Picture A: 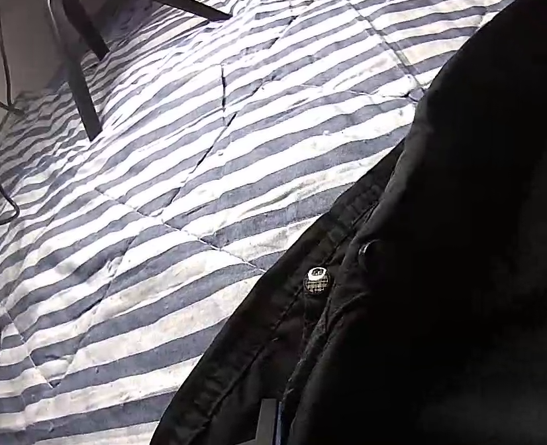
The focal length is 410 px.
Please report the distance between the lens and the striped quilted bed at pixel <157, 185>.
That's 22.2 centimetres.
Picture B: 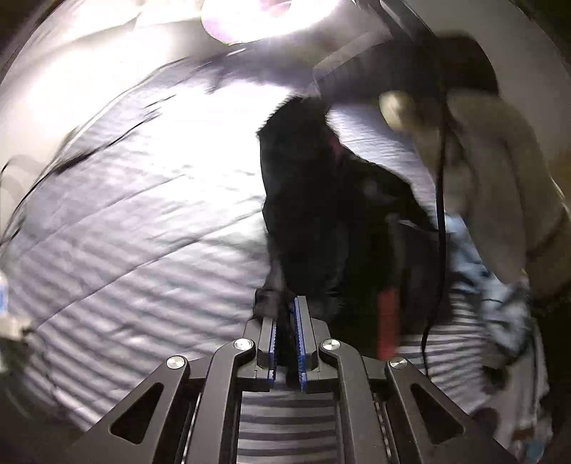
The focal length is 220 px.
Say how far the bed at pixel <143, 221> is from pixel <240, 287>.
approx 14.2 centimetres
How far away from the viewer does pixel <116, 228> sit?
The camera is 20.3 centimetres from pixel <116, 228>.
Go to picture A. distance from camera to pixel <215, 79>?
Estimated at 26.3 centimetres.
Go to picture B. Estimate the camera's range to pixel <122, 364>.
14.3 centimetres from the camera.
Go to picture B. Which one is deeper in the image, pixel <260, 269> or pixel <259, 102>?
Pixel <259, 102> lies farther out.
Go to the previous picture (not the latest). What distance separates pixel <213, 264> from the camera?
Pixel <213, 264> sits about 17.0 centimetres away.
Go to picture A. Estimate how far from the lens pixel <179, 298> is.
Pixel <179, 298> sits about 16.8 centimetres away.
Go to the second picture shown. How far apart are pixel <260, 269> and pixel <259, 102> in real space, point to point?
Estimated: 43.5 centimetres.
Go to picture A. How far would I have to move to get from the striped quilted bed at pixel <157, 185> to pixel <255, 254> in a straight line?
Best guess: 8.9 centimetres.
